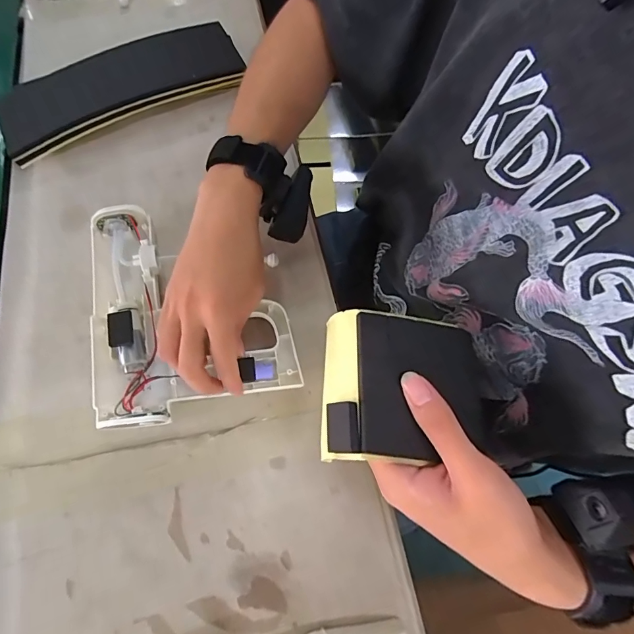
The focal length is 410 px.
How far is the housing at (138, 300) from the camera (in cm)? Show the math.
Edge pixels: (127, 204), (127, 427)
Real size ≈ 21.4 cm
Size in pixels = 427 − 204 = 223 px
Distance = focal length × real size ÷ size in pixels = 410 × 21.4 ÷ 223 = 39.3 cm
